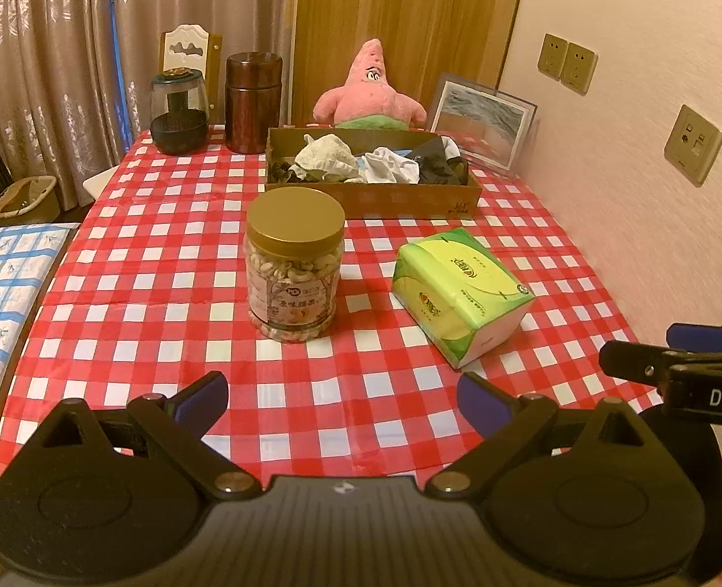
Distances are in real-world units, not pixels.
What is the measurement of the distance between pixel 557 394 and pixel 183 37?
144.2 cm

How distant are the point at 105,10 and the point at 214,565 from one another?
1.847 metres

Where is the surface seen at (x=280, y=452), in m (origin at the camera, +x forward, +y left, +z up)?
(0.307, 0.071, -0.143)

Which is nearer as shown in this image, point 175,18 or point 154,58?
point 175,18

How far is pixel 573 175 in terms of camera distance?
59.2 cm

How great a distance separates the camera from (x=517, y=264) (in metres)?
0.534

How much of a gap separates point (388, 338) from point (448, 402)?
98 mm

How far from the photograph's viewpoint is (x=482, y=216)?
61.5 centimetres

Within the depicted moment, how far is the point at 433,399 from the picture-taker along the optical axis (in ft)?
1.193

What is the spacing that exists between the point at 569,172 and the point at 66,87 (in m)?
2.001

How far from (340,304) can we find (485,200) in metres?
0.386

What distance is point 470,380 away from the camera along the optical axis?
127 mm

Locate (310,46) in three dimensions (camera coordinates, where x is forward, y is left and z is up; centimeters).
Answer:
(66.4, 10.2, 52.8)

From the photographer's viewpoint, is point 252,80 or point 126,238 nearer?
point 126,238

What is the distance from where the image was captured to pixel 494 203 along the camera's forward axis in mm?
651

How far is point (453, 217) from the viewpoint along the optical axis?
0.589m

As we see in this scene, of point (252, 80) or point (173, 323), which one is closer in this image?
point (173, 323)

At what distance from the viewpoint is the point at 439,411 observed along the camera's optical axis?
354 mm

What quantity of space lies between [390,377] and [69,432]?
0.331 m

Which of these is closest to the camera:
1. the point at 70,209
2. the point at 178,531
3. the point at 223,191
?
the point at 178,531

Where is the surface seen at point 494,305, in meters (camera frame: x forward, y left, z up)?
(0.347, -0.131, -0.012)

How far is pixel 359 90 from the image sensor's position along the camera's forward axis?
0.648m

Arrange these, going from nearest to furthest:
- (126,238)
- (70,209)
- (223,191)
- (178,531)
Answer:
1. (178,531)
2. (126,238)
3. (223,191)
4. (70,209)
